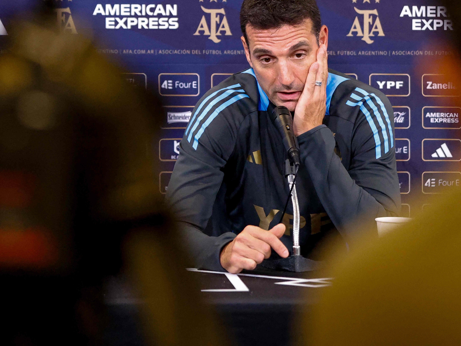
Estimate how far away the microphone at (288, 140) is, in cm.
1194.1
